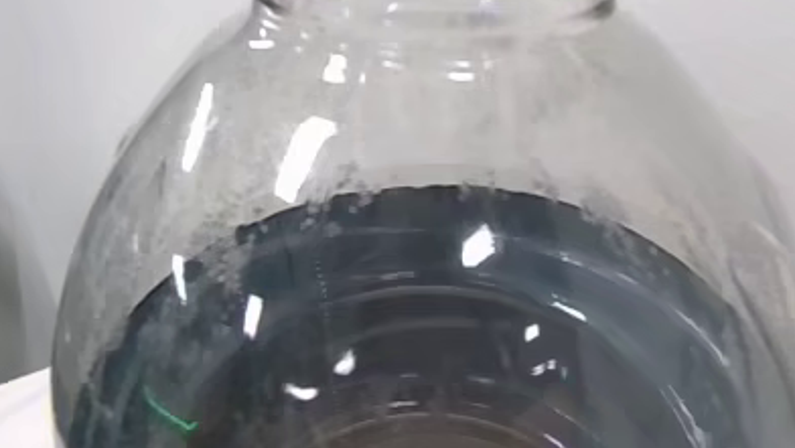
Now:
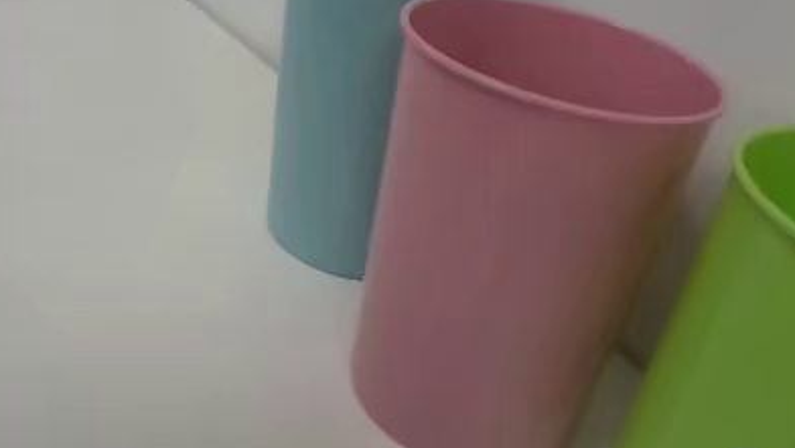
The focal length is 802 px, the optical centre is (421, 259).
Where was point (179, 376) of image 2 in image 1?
out of view
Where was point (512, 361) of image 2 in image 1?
out of view
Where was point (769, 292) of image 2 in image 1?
out of view
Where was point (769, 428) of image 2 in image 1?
out of view
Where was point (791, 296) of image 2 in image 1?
out of view
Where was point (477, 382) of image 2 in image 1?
out of view
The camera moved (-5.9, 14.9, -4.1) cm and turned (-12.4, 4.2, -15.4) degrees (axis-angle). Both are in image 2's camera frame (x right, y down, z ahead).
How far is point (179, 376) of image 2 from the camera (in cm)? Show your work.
Same point in image 1: out of view, so can't triangulate
Estimated depth ≈ 46.5 cm
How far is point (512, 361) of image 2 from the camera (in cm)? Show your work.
Same point in image 1: out of view, so can't triangulate
Estimated depth ≈ 41.1 cm
